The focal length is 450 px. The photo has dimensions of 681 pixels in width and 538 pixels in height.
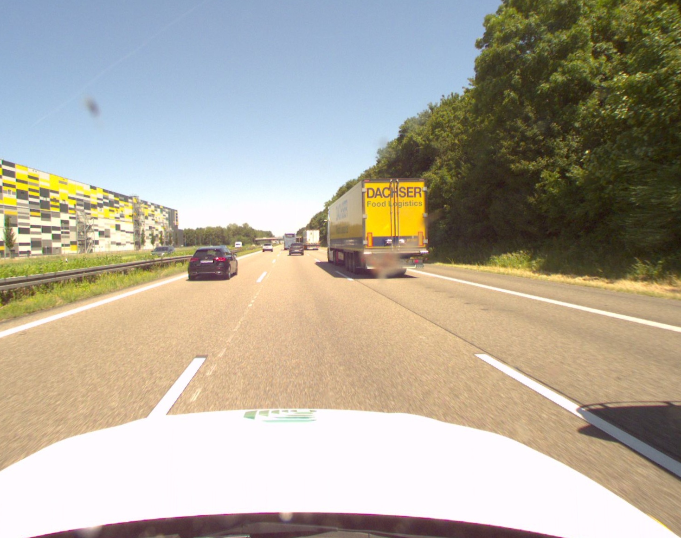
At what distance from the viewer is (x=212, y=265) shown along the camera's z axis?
16.6 meters

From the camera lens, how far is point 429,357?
6.14 m

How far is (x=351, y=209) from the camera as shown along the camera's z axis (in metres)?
21.0

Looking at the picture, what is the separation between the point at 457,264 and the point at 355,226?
9.40 m

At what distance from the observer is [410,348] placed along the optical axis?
264 inches

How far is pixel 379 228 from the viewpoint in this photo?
17.3 m

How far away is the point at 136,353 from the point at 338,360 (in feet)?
9.34

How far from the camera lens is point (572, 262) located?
2161cm

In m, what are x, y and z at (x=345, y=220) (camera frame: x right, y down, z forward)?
(0.11, -2.54, 23.63)

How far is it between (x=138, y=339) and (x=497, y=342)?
5.53 m

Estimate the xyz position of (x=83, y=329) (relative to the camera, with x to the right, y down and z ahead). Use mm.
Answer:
(-4853, 1127, 7927)

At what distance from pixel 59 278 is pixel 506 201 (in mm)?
24959

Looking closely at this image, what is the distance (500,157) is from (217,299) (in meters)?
20.7

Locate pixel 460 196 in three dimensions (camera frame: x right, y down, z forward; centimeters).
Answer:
(886, -554, 3571)

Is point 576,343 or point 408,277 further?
point 408,277

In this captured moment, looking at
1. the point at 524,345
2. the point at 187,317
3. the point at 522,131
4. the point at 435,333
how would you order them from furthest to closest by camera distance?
the point at 522,131
the point at 187,317
the point at 435,333
the point at 524,345

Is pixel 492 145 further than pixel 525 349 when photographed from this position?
Yes

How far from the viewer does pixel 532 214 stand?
85.3 feet

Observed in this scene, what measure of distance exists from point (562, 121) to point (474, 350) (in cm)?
2239

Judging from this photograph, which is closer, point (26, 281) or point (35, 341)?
point (35, 341)

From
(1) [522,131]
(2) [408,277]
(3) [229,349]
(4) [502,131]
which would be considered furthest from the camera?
(4) [502,131]

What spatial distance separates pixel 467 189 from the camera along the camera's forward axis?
3491cm

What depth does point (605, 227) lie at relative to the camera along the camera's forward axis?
21.8 meters
